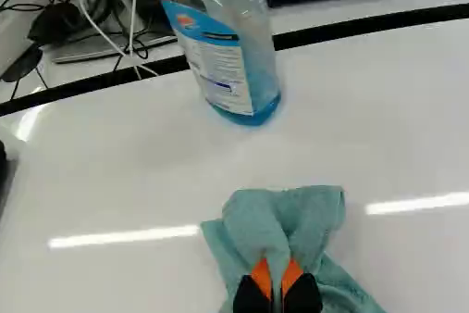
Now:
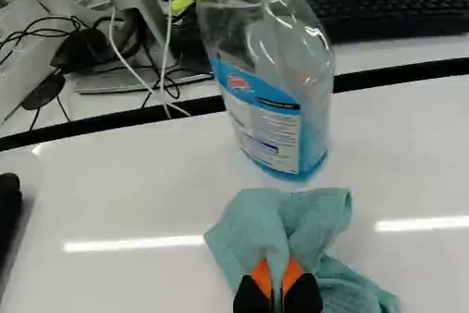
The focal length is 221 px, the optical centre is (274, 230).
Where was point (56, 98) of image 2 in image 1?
[35, 69]
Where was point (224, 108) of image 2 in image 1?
[191, 67]
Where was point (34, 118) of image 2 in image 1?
[14, 89]
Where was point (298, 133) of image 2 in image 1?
[243, 68]
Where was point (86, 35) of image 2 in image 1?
[60, 8]
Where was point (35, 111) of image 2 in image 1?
[15, 83]
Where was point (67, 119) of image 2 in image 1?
[46, 87]
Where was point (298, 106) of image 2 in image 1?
[236, 37]
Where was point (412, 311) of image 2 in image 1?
[349, 221]
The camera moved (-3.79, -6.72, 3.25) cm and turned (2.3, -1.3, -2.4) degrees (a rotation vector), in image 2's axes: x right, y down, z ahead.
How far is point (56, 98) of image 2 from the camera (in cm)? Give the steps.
Match in image 1: (35, 69)
Lens distortion: too large to triangulate
Depth by eye ≈ 37.3 cm
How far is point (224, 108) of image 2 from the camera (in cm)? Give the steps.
Match in image 1: (191, 67)
Lens distortion: small
Without the rotation = (191, 67) rotated by (-2.3, 1.3, 2.4) degrees = (205, 78)
Disparity in y = 78 − 108 = -30 px
Pixels from centre = 78 − 230 = -152 px
Depth = (focal length × move down − pixels from centre × move ahead) ÷ disparity = (221 × (-6.72) − (-152) × 3.25) ÷ (-30) = (-1485.12 − (-494)) ÷ (-30) = -991.12 ÷ (-30) = 33.0 cm
